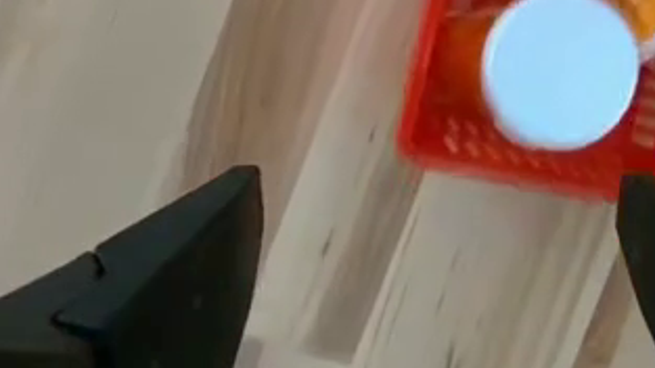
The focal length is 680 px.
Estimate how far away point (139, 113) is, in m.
0.236
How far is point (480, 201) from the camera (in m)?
0.262
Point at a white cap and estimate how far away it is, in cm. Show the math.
Position in the image: (559, 51)
Endpoints: (482, 67), (639, 67)
Size in the image = 639 - 482 = 157 px
Real size ≈ 4.6 cm
Depth = focal length * real size / size in the image = 680 * 4.6 / 157 = 19.9 cm
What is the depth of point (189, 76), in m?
0.238
